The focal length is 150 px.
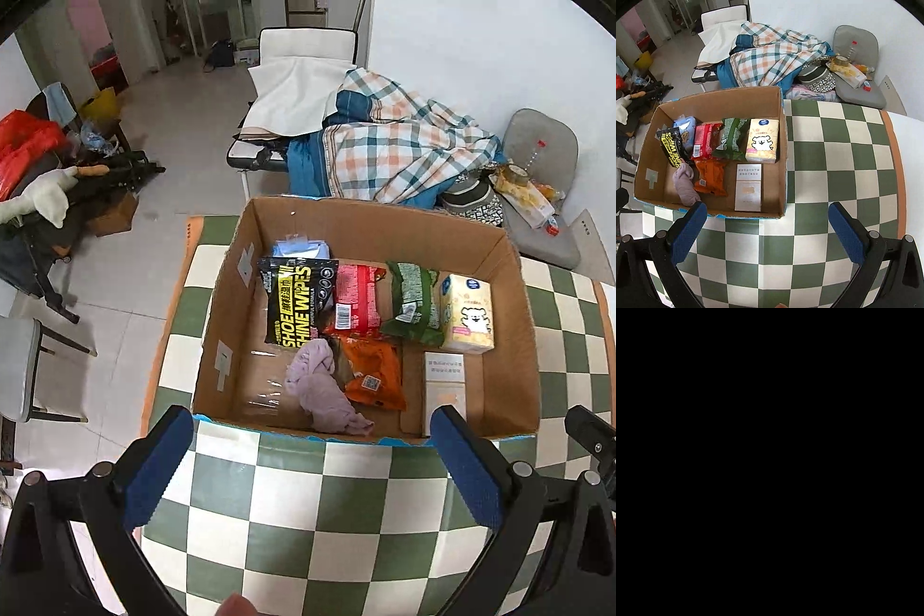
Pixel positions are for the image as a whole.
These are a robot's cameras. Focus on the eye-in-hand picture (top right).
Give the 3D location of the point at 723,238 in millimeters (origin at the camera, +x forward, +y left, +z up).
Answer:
(292, 109, -198)

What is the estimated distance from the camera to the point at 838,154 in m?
0.350

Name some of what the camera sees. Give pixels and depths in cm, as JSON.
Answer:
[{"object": "checkered worktop", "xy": [839, 151], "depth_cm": 35.2}]

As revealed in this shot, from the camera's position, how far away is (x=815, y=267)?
257 mm

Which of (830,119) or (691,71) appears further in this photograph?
(691,71)

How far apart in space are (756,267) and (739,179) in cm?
21.6

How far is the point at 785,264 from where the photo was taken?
0.871ft

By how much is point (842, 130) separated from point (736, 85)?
0.792 m

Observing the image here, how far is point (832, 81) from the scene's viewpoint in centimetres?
83.2

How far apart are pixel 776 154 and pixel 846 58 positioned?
94.5 cm

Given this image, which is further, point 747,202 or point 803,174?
point 803,174

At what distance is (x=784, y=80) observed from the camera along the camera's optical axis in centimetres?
81.0

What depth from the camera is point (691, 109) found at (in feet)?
1.107

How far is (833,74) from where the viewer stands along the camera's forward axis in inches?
33.18

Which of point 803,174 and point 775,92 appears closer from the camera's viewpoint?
point 775,92

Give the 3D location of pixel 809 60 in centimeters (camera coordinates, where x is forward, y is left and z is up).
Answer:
(72.0, -23.6, 55.8)

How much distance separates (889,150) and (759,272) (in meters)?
0.504

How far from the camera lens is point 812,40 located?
732 millimetres
